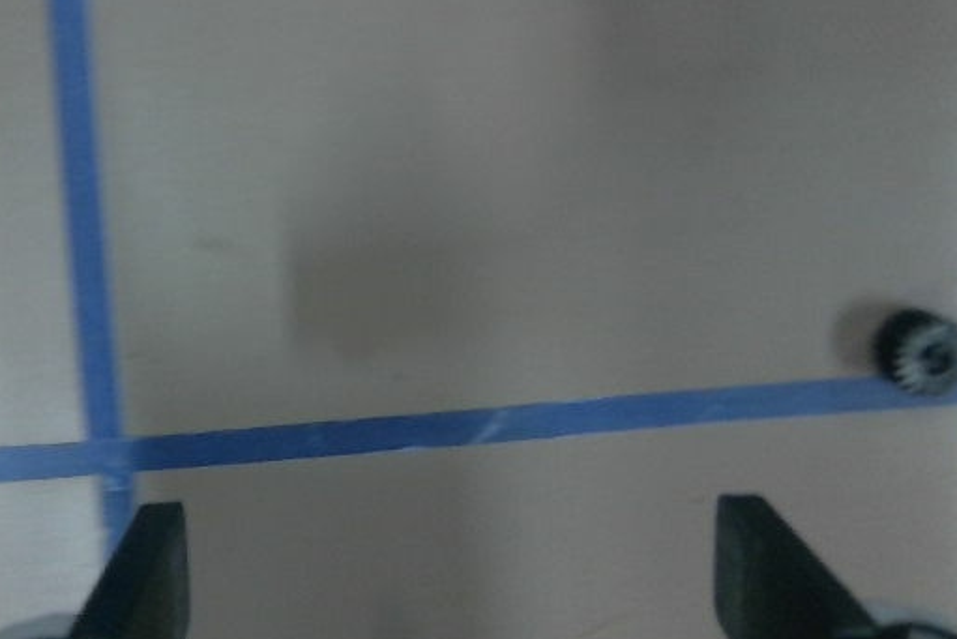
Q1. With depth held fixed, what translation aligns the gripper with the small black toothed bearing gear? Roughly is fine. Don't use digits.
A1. right five inches, up zero inches

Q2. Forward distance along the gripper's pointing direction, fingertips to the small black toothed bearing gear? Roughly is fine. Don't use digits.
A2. three inches

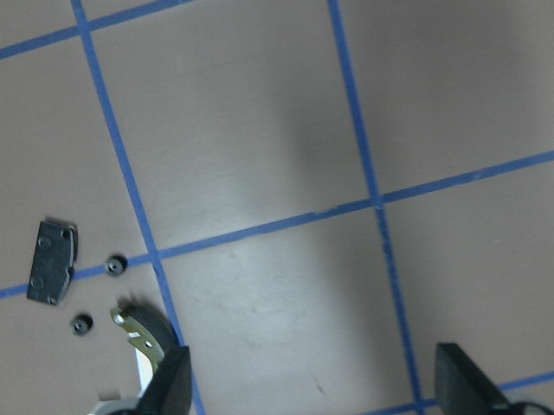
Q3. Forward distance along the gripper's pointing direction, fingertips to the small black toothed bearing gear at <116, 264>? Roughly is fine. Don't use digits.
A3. ten inches

